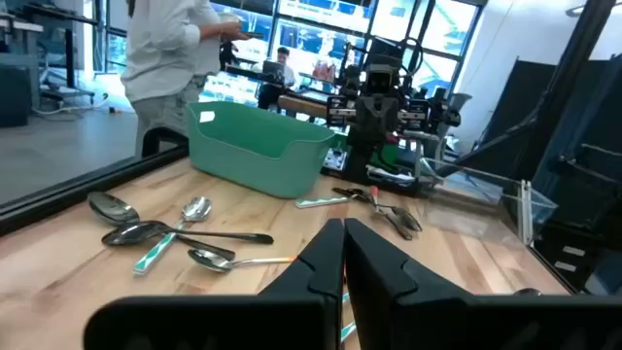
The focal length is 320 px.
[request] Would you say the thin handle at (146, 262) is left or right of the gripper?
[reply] left
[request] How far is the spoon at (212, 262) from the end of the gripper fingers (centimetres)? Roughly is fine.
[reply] 28
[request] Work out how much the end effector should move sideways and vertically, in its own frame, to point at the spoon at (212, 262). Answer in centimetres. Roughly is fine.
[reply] 12 to the left / 15 down
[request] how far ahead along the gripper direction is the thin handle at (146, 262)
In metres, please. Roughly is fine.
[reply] 0.18
